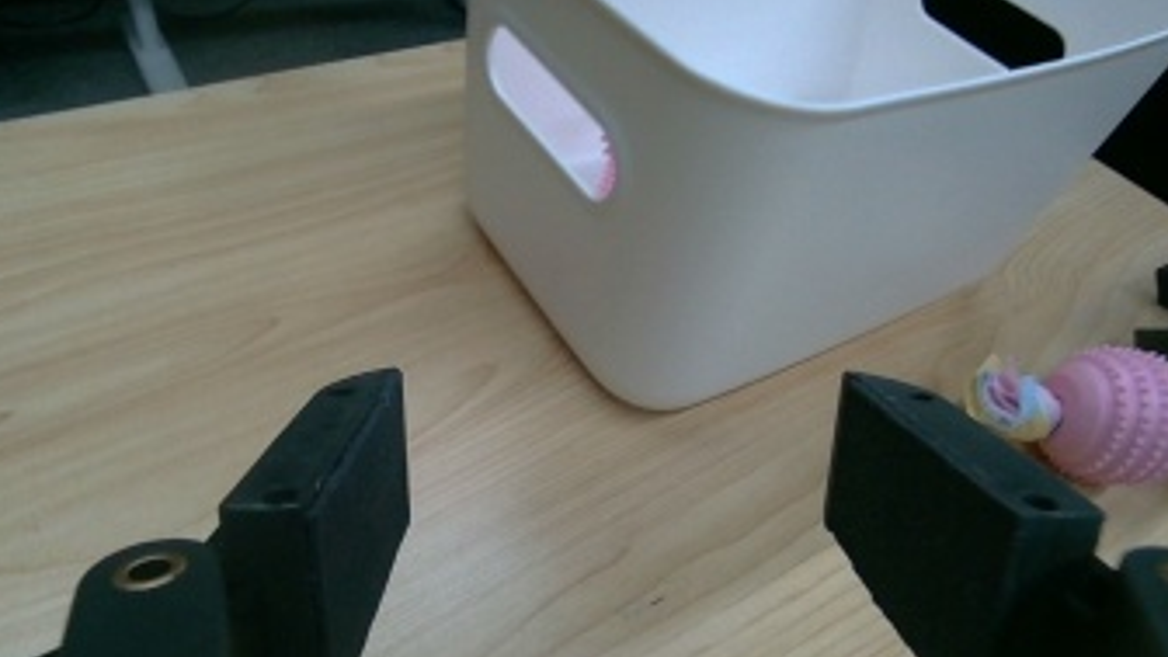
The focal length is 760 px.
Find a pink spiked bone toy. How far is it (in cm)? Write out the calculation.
Pixel: (1121, 418)
Edge pixels: (1118, 479), (1148, 351)
Apparent size = sqrt((1148 - 1118)**2 + (479 - 351)**2) = 131 px
True size ~ 5.2 cm
Depth = focal length * true size / apparent size = 760 * 5.2 / 131 = 30.2 cm
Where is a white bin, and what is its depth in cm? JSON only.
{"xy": [763, 161], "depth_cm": 20.1}
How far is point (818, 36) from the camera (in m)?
0.421
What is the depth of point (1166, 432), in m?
0.283
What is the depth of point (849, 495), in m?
0.097
